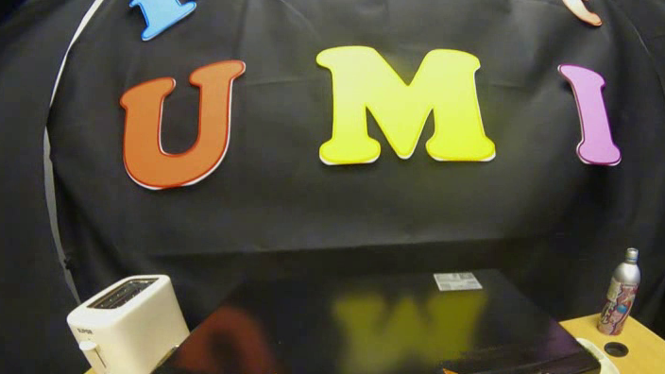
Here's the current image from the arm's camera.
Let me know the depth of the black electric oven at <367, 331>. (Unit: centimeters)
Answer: In this image, the depth of the black electric oven at <367, 331> is roughly 18.8 cm.
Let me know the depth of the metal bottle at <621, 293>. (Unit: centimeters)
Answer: In this image, the depth of the metal bottle at <621, 293> is roughly 29.4 cm.
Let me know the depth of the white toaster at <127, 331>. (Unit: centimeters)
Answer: In this image, the depth of the white toaster at <127, 331> is roughly 29.9 cm.
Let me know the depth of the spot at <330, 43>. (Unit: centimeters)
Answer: In this image, the depth of the spot at <330, 43> is roughly 54.9 cm.
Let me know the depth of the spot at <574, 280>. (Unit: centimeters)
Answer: In this image, the depth of the spot at <574, 280> is roughly 48.9 cm.
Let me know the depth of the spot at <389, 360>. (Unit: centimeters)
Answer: In this image, the depth of the spot at <389, 360> is roughly 15.0 cm.
